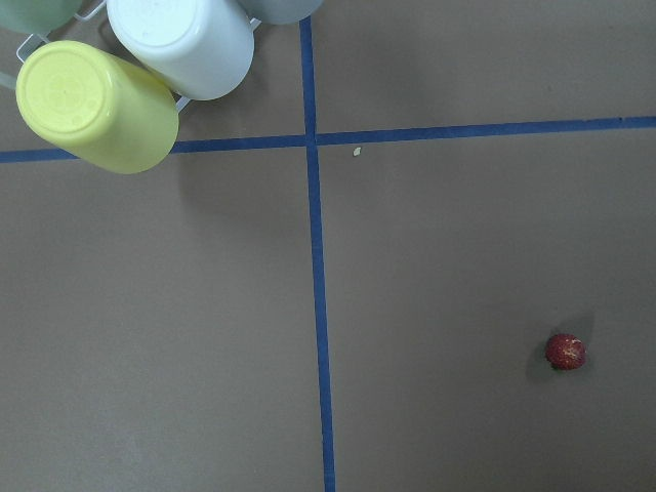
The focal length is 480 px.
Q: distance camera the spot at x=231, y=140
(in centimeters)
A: 41.2
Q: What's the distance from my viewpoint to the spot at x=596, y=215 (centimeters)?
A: 41.0
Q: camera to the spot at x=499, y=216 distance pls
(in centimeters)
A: 41.2
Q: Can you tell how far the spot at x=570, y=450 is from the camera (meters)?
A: 0.425
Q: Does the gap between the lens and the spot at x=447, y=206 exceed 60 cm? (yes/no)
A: No.
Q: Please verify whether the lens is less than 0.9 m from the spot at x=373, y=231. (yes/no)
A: Yes.
